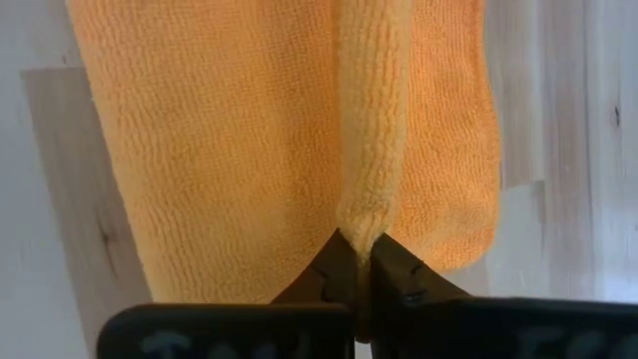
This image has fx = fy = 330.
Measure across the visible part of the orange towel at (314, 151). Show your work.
Real size ≈ 15.7 cm
Endpoints: (110, 151), (497, 151)
Size in the image = 497 − 110 = 387 px
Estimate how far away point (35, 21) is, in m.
0.101
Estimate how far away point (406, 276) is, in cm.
6.9
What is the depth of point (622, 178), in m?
0.188
